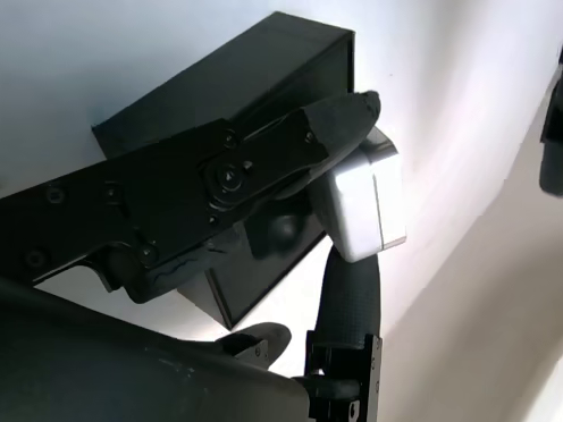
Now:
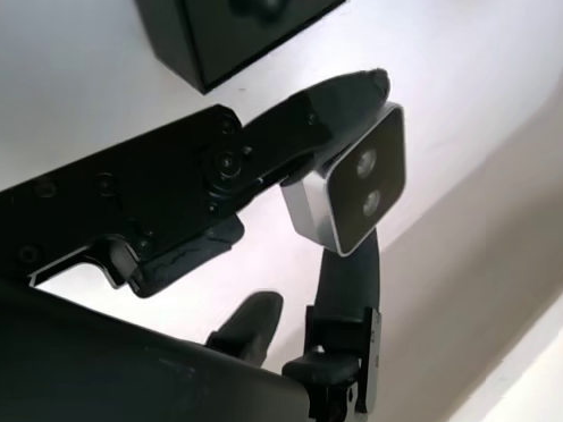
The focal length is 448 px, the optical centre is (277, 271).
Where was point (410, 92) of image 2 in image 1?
[397, 252]
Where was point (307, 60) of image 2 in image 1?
[311, 263]
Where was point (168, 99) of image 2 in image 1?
[190, 339]
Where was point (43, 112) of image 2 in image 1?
hidden
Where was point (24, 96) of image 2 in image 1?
hidden
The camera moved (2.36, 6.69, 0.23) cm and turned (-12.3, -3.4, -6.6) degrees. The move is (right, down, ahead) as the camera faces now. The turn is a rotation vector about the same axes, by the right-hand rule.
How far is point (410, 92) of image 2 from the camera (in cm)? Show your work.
In image 1: (397, 252)
Lens distortion: small
Corrected for the turn = (397, 252) rotated by (12.3, 3.4, 6.6) degrees = (437, 169)
Disparity in y = 169 - 92 = 77 px
Pixels from centre = 169 - 271 = -102 px
Depth = (focal length * move down - pixels from centre * move ahead) / disparity = (448 * 6.69 - (-102) * 0.23) / 77 = (2997.12 - (-23.46)) / 77 = 3020.58 / 77 = 39.2 cm
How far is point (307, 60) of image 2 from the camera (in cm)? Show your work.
In image 1: (311, 263)
Lens distortion: small
Corrected for the turn = (311, 263) rotated by (12.3, 3.4, 6.6) degrees = (346, 170)
Disparity in y = 170 - 60 = 110 px
Pixels from centre = 170 - 271 = -101 px
Depth = (focal length * move down - pixels from centre * move ahead) / disparity = (448 * 6.69 - (-101) * 0.23) / 110 = (2997.12 - (-23.23)) / 110 = 3020.35 / 110 = 27.5 cm
